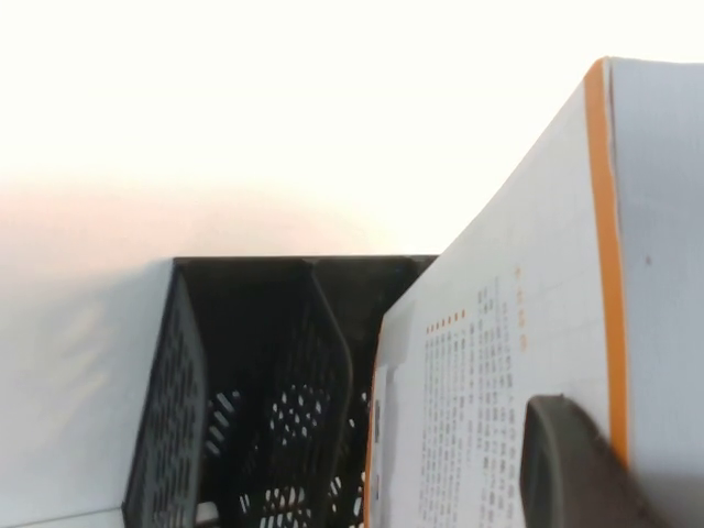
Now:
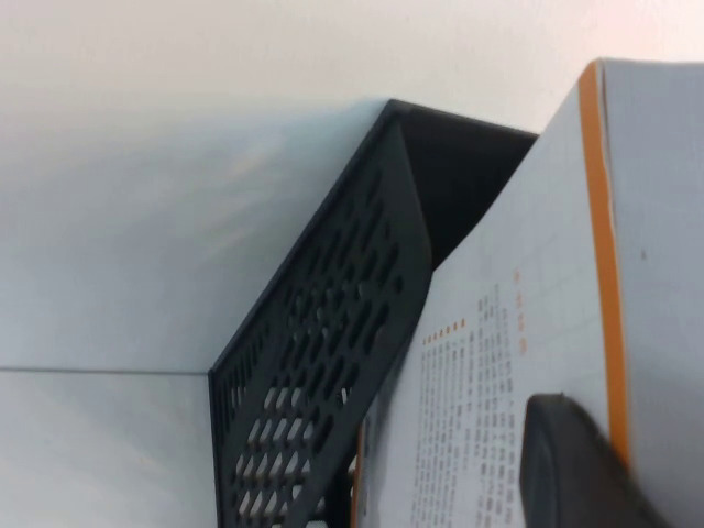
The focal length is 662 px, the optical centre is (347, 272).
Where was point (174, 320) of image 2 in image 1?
[74, 465]
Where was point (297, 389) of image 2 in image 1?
[165, 494]
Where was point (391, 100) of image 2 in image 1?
[174, 258]
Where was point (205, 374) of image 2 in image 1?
[118, 508]
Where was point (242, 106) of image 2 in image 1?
[64, 287]
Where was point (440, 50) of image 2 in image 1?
[198, 217]
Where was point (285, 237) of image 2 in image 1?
[139, 373]
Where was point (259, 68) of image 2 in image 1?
[67, 260]
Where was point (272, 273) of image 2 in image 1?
[141, 405]
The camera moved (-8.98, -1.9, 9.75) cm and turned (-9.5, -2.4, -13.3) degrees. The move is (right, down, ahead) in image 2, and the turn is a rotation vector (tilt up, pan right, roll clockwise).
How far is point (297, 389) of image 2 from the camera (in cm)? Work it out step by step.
Same point in image 1: (165, 494)
Lens distortion: small
Without the rotation = (165, 494) rotated by (9.5, 2.4, 13.3) degrees = (169, 335)
Disparity in x = 169 - 297 = -128 px
Pixels from centre = 169 - 347 = -178 px
Depth = (focal length * move right - pixels from centre * move ahead) / disparity = (662 * (-8.98) - (-178) * 9.75) / (-128) = (-5944.76 - (-1735.5)) / (-128) = -4209.26 / (-128) = 32.9 cm
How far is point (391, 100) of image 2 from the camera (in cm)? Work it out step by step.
Same point in image 1: (174, 258)
Lens distortion: small
Without the rotation = (174, 258) rotated by (9.5, 2.4, 13.3) degrees = (220, 111)
Disparity in x = 220 - 391 = -171 px
Pixels from centre = 220 - 347 = -127 px
Depth = (focal length * move right - pixels from centre * move ahead) / disparity = (662 * (-8.98) - (-127) * 9.75) / (-171) = (-5944.76 - (-1238.25)) / (-171) = -4706.51 / (-171) = 27.5 cm
